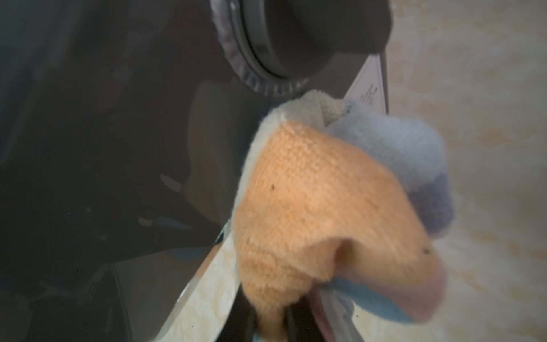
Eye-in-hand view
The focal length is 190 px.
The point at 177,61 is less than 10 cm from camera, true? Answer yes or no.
Yes
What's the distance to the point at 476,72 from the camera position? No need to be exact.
Its depth is about 22 cm.
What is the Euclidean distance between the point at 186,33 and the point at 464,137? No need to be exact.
Roughly 28 cm in a straight line.
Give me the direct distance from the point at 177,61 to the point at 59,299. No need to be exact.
It's about 10 cm.
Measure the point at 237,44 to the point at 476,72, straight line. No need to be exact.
30 cm or so.
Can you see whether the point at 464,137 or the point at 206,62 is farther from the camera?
The point at 464,137 is the more distant one.
